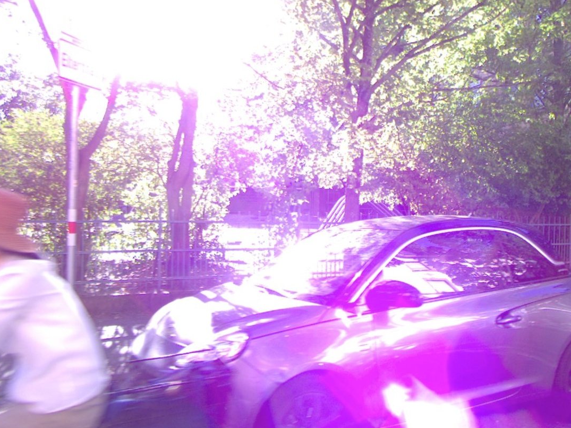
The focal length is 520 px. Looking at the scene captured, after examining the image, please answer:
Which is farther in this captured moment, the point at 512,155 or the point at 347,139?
the point at 512,155

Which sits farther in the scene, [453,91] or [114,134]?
[453,91]

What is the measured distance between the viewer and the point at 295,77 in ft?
26.3

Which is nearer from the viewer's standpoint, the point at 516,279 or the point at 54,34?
the point at 516,279

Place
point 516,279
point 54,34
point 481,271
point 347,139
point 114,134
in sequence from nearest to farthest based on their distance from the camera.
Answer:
1. point 516,279
2. point 54,34
3. point 481,271
4. point 347,139
5. point 114,134

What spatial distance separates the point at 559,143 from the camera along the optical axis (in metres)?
9.91

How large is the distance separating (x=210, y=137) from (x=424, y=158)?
13.0 ft

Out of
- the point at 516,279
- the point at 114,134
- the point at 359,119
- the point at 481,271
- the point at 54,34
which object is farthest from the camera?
the point at 359,119

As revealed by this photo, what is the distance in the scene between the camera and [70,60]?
14.1 ft

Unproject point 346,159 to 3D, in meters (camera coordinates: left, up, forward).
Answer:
(-0.98, 0.85, 8.41)

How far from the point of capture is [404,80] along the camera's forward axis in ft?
35.2

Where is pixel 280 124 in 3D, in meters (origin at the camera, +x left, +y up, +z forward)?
(0.10, 1.67, 10.14)

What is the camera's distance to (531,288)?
3653mm

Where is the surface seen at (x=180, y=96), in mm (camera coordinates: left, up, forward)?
(1533, 1644, 7611)

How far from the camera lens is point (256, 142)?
10.2 metres

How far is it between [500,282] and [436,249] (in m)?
0.48

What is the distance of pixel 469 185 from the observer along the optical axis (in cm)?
966

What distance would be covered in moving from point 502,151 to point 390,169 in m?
3.77

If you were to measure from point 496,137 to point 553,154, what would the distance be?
3.12 m

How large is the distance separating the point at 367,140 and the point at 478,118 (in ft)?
12.1

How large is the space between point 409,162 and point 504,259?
18.5 ft

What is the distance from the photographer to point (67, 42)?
4399 millimetres

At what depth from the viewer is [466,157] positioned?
9487mm
